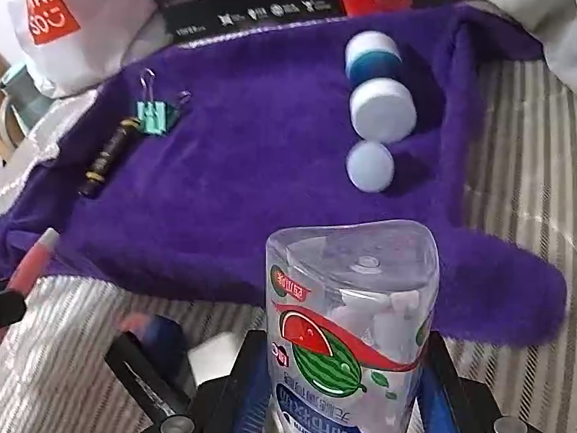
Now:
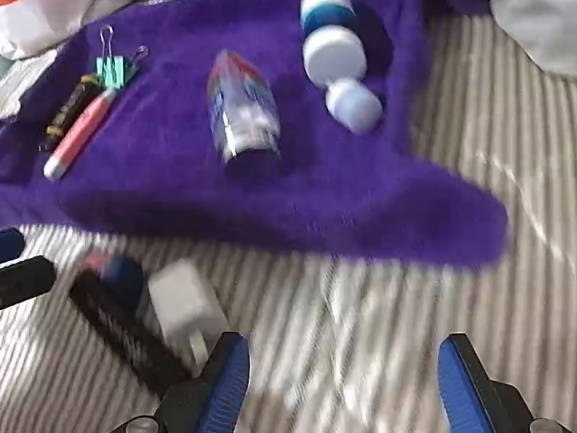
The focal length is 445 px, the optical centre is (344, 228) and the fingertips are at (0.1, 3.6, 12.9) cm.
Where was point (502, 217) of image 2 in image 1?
[560, 285]
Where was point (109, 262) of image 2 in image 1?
[148, 323]
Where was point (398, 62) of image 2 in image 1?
[450, 114]
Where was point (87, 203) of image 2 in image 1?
[122, 257]
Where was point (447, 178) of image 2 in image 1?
[503, 244]
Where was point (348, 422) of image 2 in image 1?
out of view
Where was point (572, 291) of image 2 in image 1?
out of view
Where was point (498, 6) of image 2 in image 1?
[551, 51]
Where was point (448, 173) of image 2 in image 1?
[504, 238]
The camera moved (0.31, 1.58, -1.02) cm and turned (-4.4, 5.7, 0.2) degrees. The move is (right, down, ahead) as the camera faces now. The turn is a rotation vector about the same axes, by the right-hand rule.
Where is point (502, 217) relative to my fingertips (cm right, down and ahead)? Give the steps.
In image 1: (560, 285)
Lens distortion: too large to triangulate
Depth by eye ~ 18.3 cm
Right of the camera ~ 6.8 cm
Down from the camera ~ -0.5 cm
Offset = (right, down, depth) - fingertips = (6.8, -0.5, 18.3) - (0.1, 3.6, 12.9) = (6.7, -4.1, 5.4) cm
Between the fingers? no
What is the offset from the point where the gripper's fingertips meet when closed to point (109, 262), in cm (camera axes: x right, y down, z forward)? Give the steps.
In image 1: (148, 323)
Lens distortion: too large to triangulate
Depth by eye ~ 20.9 cm
Right of the camera ~ -12.3 cm
Down from the camera ~ 1.8 cm
Offset = (right, down, depth) - fingertips = (-12.3, 1.8, 20.9) - (0.1, 3.6, 12.9) = (-12.4, -1.8, 8.0) cm
Between the fingers? no
